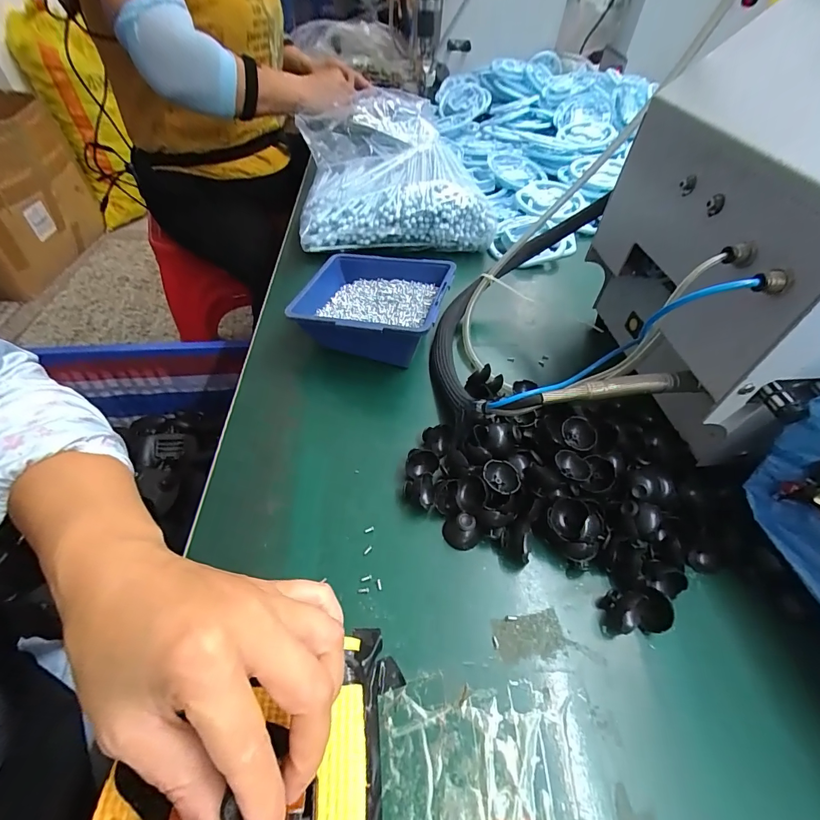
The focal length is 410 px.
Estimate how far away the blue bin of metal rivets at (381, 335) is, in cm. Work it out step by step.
Endpoints: (285, 309), (439, 308)
Physical size ≈ 15.5 cm
Size in pixels = √((439 - 285)² + (309 - 308)²) = 154 px
Distance = focal length × physical size / size in pixels = 410 × 15.5 / 154 = 41.3 cm
